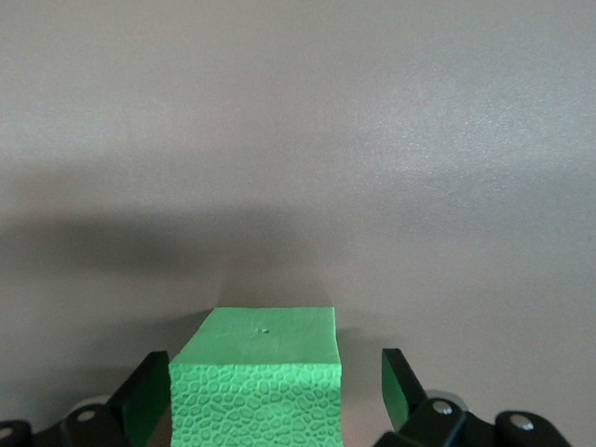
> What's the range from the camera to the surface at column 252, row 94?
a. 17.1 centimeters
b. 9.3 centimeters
a.
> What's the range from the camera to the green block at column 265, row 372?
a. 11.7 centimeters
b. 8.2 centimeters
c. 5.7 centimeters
a.
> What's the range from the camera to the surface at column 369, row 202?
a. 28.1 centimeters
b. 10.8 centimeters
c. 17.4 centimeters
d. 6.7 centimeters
c.
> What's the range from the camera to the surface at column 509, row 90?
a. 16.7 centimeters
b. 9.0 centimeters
a.
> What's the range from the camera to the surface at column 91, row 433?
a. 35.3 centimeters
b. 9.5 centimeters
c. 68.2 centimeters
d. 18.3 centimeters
b.
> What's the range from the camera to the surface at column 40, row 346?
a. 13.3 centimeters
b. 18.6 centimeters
b.
